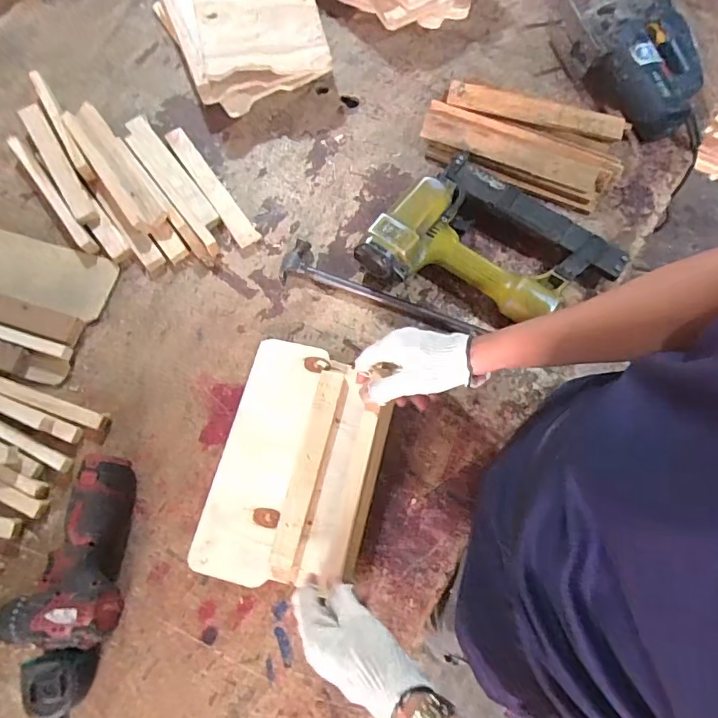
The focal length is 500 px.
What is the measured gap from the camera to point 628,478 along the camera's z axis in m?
0.294

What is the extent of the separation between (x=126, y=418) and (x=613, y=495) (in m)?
0.546

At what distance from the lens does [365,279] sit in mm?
673

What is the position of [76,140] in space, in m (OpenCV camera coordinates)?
(-0.402, -0.311, 0.712)

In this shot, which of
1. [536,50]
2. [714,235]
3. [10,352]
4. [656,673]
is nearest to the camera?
[656,673]

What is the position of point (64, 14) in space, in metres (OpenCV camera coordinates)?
(-0.493, -0.577, 0.838)

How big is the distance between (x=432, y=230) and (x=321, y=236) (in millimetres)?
155

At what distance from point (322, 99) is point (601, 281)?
1.628ft

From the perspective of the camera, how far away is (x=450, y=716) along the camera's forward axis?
402mm

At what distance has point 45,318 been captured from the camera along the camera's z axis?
0.643m

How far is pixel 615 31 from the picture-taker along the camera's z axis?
2.327 feet

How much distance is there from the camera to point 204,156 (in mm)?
739

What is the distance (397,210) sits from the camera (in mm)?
633

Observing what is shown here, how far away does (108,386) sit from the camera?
63.6 cm

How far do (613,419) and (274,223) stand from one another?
523 millimetres

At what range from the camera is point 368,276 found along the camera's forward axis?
0.673 m

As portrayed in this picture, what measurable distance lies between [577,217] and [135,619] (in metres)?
0.745

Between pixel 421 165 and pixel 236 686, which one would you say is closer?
pixel 236 686

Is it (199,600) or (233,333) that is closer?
(199,600)

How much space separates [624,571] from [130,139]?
79.6 centimetres

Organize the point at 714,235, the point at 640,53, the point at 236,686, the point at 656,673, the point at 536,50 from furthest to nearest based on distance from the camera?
the point at 714,235 → the point at 536,50 → the point at 640,53 → the point at 236,686 → the point at 656,673

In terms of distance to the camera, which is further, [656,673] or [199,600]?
[199,600]

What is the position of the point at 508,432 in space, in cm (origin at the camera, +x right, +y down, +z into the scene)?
(18.3, 8.9, 61.0)
